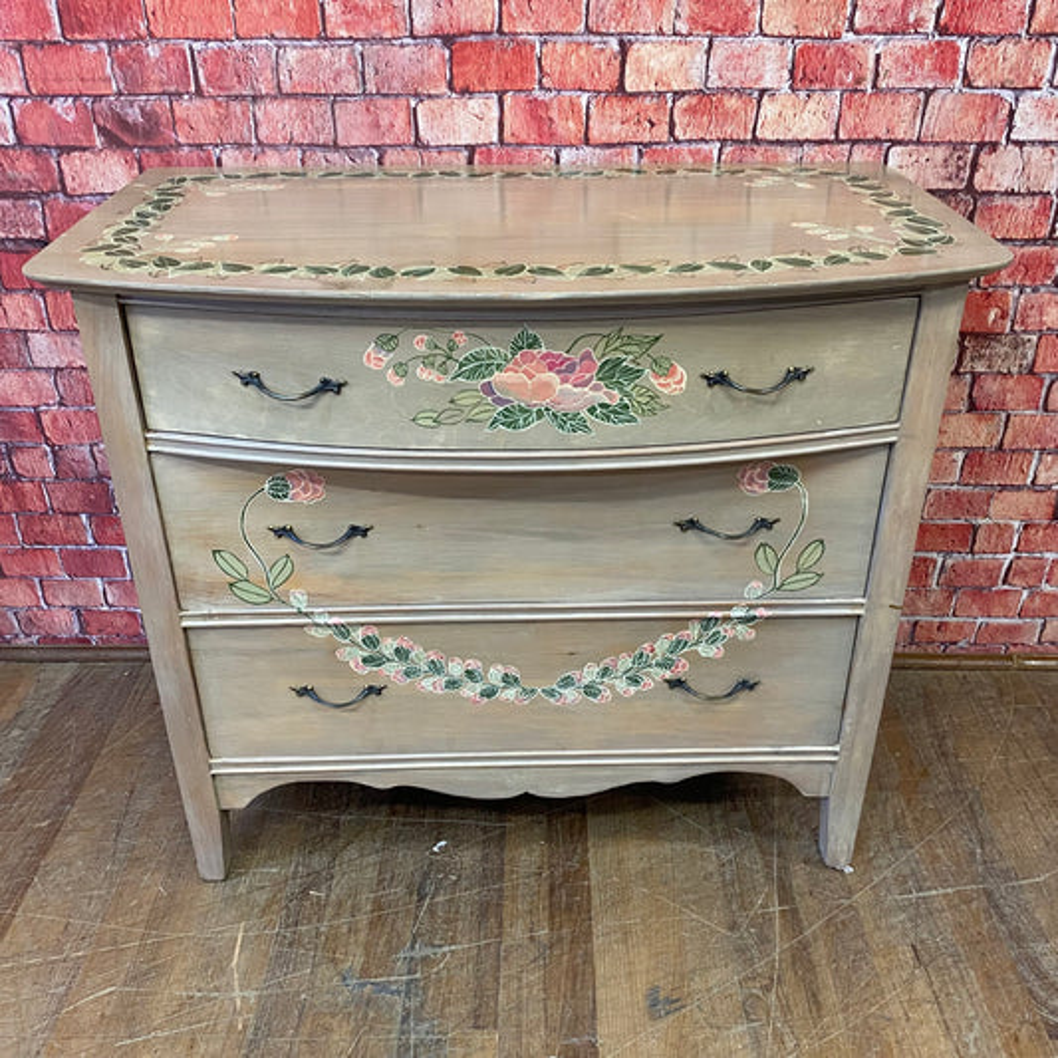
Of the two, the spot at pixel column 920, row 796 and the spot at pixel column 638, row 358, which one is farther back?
The spot at pixel column 920, row 796
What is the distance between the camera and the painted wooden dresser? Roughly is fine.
1.7 m
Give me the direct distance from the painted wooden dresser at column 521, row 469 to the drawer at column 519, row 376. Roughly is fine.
0.1 m
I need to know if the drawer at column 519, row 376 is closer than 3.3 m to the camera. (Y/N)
Y
